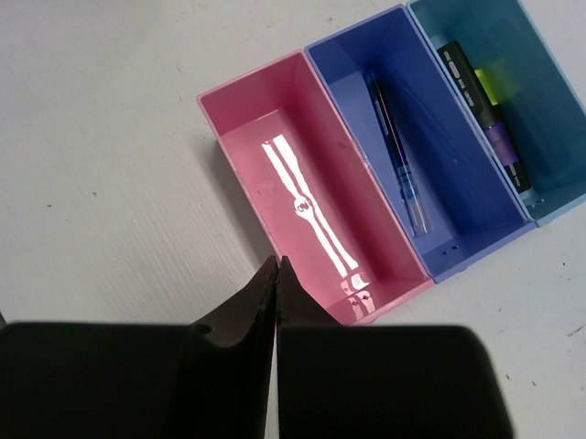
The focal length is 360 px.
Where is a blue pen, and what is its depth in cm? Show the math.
Pixel: (419, 223)
Edges: (371, 70), (423, 234)
Size in the image = sqrt((423 - 371)**2 + (234 - 70)**2) = 172 px
Physical size ~ 14.1 cm
Distance from the camera = focal length * physical size / size in the image = 360 * 14.1 / 172 = 29.5 cm
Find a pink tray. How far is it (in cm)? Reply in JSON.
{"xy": [326, 217], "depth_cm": 28.2}
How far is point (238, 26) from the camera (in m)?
0.30
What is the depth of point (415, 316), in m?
0.28
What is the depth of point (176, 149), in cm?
28.5
